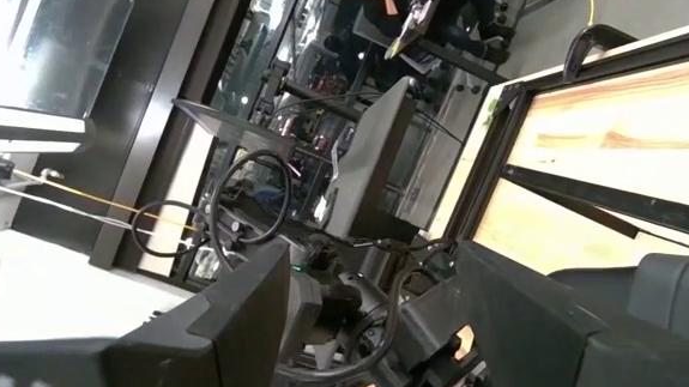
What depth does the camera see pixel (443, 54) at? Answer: Around 2.69 meters.
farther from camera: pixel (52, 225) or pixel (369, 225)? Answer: Pixel (52, 225).
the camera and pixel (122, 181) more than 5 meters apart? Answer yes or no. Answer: No.
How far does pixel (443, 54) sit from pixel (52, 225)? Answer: Around 3.51 meters.
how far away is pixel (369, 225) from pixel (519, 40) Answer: Around 2.62 meters.
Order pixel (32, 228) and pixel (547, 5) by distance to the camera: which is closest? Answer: Pixel (547, 5).
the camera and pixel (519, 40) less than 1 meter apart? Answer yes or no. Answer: No.
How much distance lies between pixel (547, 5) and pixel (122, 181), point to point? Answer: Around 3.63 meters.
